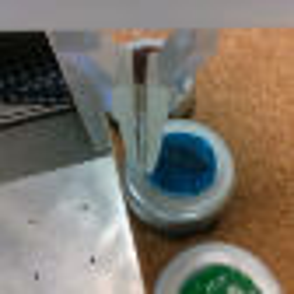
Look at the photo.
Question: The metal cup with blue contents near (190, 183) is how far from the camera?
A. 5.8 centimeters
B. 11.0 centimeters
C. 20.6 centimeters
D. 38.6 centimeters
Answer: C

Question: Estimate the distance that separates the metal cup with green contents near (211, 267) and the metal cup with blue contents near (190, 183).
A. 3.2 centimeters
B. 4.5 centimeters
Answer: B

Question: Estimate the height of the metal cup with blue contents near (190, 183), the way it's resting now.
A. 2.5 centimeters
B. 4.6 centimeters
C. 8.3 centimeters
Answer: B

